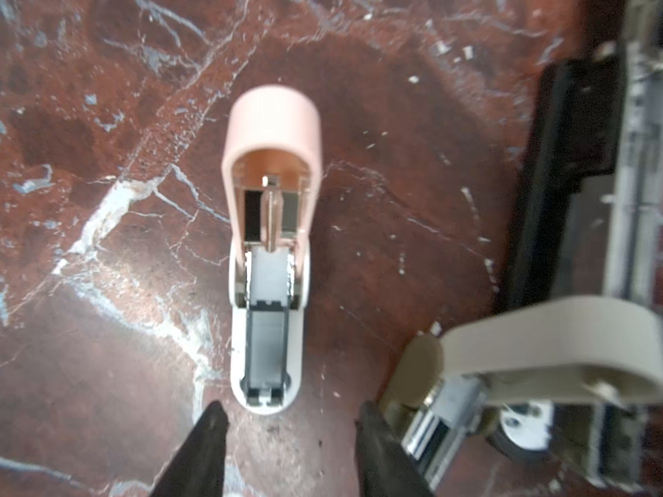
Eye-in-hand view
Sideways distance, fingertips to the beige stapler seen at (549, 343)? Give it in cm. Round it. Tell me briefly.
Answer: Should be 7 cm to the right.
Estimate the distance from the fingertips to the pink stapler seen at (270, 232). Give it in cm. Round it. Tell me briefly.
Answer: Roughly 5 cm.
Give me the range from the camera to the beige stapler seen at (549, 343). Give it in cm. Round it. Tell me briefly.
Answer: Roughly 8 cm from the viewpoint.
